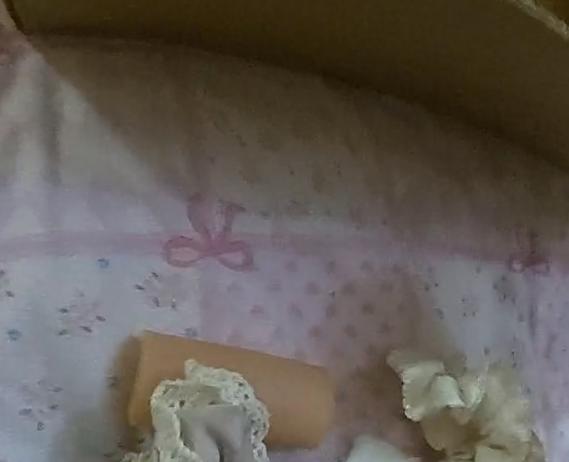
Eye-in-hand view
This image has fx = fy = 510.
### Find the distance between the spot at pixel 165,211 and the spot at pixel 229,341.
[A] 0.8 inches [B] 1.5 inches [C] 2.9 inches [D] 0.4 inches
B

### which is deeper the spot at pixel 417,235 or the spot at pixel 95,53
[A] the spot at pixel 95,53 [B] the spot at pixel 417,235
B

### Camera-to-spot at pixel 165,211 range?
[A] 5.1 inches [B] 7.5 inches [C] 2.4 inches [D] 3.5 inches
A

